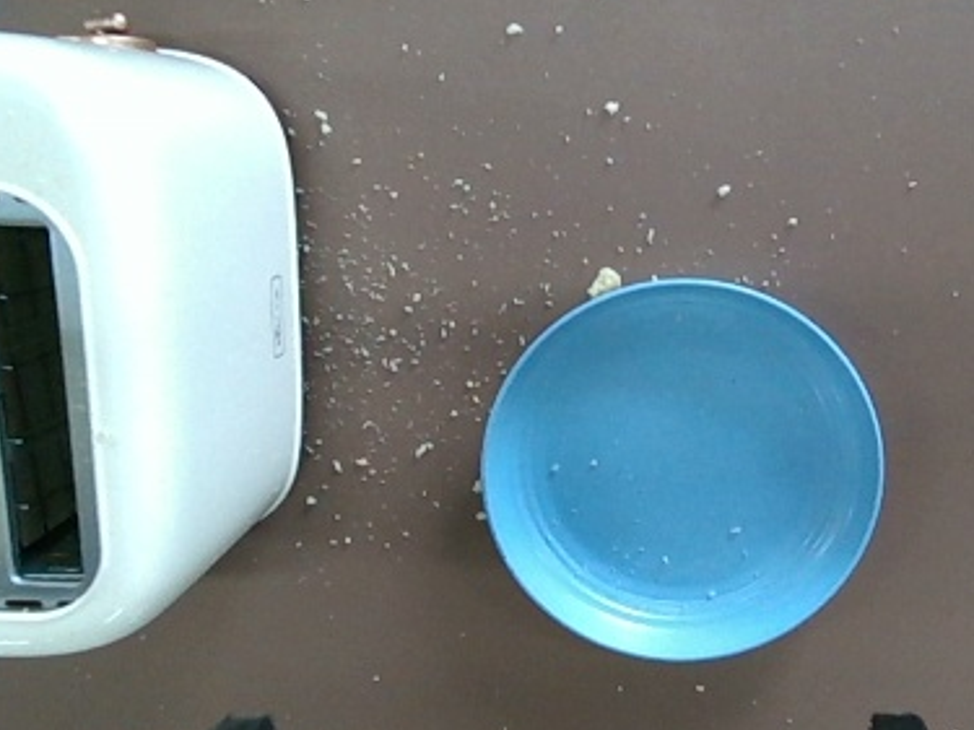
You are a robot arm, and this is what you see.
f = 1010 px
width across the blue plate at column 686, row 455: 19.6 cm
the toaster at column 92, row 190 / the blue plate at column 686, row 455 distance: 29.4 cm
